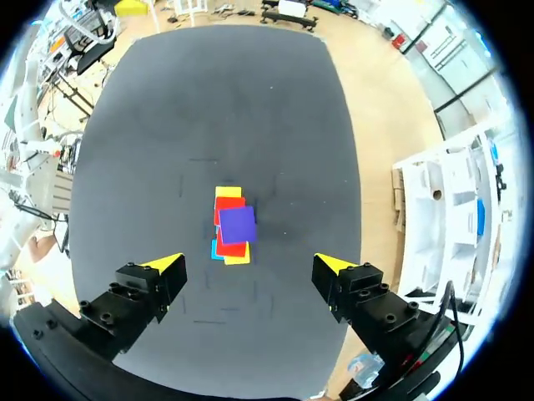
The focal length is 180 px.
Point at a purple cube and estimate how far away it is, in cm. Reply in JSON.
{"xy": [238, 225], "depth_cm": 18.3}
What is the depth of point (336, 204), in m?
0.312
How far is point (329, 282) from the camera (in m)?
0.080
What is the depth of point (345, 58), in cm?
132.2
